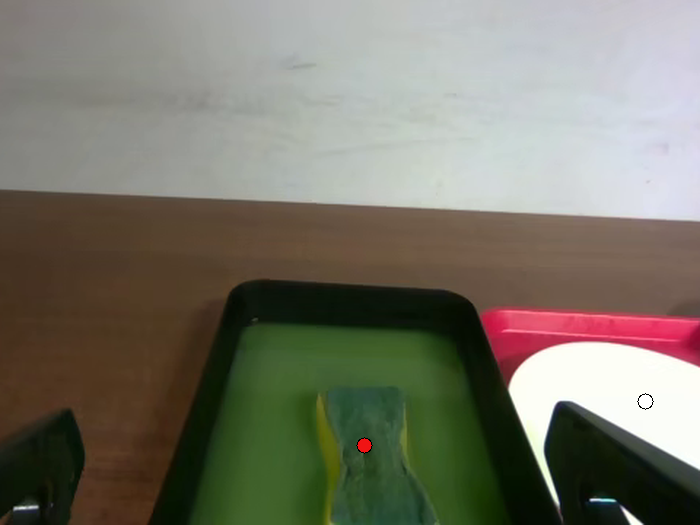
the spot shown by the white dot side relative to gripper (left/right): Right.
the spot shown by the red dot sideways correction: 1 inch right.
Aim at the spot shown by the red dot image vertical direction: Down.
